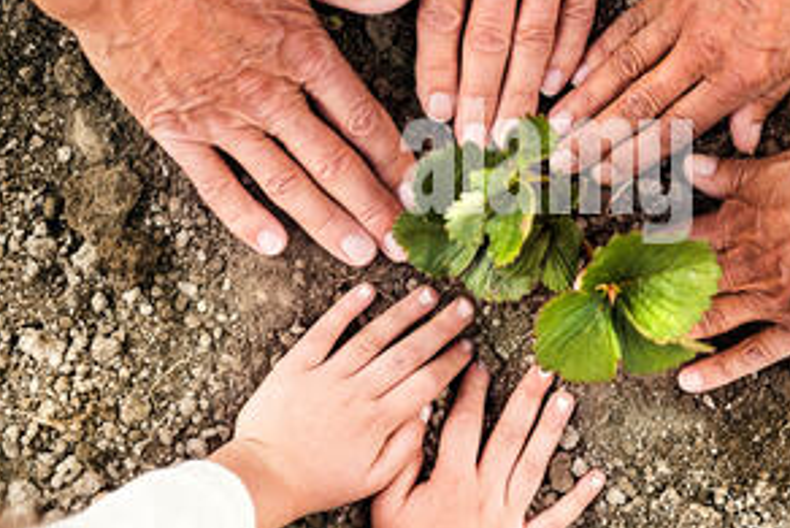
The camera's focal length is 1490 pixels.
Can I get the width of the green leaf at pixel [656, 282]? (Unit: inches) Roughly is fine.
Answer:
Approximately 2 in.
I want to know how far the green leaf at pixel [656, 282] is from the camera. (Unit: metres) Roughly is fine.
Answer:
I'd estimate 0.62 m.
